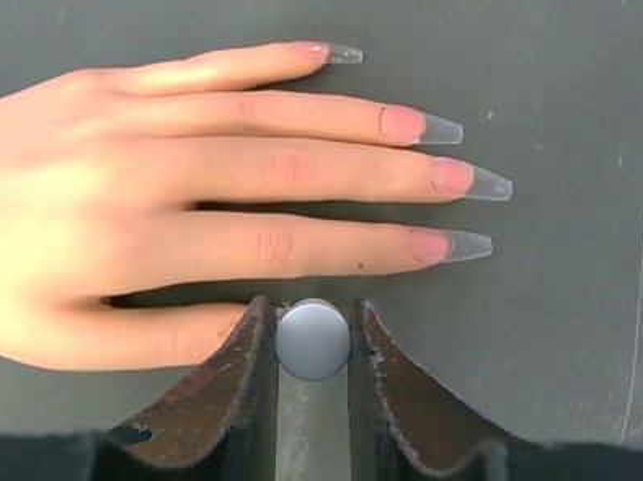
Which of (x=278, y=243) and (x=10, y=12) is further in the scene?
(x=10, y=12)

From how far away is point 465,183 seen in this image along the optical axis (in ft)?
0.565

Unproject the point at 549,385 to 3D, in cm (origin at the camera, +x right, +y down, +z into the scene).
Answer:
(6.0, 3.8, 16.9)

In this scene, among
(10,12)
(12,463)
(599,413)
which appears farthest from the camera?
(10,12)

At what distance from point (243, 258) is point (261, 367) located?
6.8 cm

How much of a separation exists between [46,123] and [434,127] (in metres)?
0.107

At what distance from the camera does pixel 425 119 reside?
0.177 m

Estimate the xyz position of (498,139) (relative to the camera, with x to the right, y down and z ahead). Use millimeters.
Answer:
(50, -28, 178)

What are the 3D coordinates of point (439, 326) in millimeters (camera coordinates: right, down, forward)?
(33, 24, 176)

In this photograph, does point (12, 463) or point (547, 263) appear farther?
point (547, 263)

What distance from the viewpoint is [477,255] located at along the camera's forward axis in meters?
0.176

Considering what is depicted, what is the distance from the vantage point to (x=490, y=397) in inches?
6.75

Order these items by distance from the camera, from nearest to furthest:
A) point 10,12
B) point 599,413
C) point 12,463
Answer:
point 12,463, point 599,413, point 10,12

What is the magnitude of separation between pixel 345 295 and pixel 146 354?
5.7 cm

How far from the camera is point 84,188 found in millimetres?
163

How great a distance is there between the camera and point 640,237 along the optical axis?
0.168 m

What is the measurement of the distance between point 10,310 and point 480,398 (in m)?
0.127

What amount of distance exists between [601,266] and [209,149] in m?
0.109

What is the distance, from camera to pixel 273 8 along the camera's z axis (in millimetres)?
197

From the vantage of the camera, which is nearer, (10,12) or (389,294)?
(389,294)

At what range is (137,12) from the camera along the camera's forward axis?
0.207 m

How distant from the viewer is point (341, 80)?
0.622 ft

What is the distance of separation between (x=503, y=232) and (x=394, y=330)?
0.133 feet
